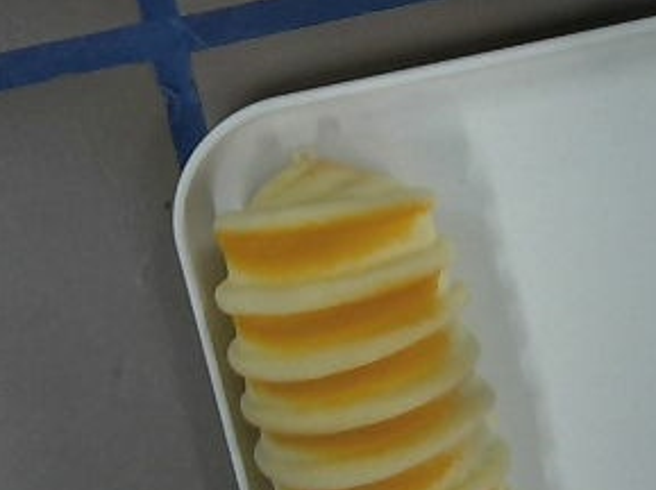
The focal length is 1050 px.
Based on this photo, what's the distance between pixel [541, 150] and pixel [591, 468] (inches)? 4.0
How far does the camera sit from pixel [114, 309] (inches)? 12.1
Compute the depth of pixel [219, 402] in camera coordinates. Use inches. 12.0
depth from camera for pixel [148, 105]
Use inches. 11.3
